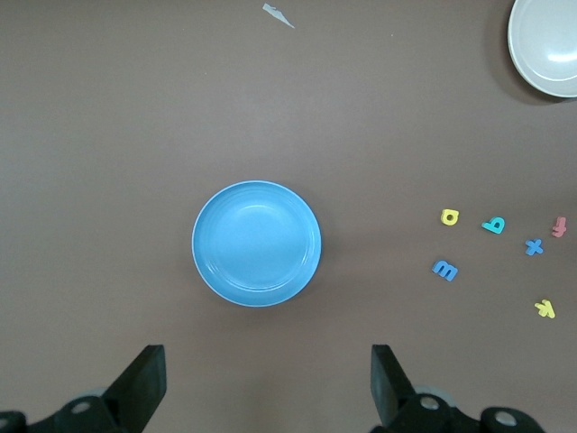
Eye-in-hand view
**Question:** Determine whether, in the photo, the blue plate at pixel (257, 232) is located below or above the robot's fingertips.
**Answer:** above

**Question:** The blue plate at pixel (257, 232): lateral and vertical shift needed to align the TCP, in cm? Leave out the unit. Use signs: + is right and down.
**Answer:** -4.4, -0.9

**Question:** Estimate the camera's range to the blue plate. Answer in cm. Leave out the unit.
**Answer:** 55.2

